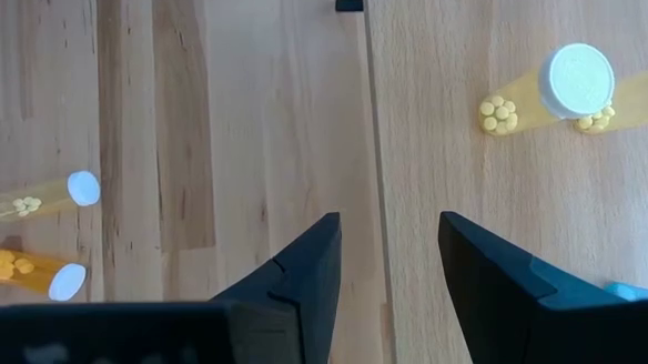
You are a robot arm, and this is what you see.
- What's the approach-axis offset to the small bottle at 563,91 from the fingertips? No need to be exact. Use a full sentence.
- Along the tool axis, the small bottle at 563,91 sits beyond the tool tip by 32mm.
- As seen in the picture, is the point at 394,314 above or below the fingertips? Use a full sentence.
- The point at 394,314 appears below the fingertips in the picture.
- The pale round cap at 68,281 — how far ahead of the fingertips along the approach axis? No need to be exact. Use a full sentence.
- Counting only the direction the gripper points, the pale round cap at 68,281 is ahead of the jaw tips by 121mm.
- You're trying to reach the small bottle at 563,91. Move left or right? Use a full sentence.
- In this image, the small bottle at 563,91 sits on the gripper's right.
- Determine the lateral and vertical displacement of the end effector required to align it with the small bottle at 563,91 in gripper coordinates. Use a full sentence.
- Aligning the claw with the small bottle at 563,91 in the end effector's frame takes 60mm to the right and 35mm up.
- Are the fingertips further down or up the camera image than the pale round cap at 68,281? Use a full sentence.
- The fingertips are further up in the camera image.
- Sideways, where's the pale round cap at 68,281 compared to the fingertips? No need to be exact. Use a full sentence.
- Compared with the fingertips, the pale round cap at 68,281 sits off to the side by 230mm to the left.
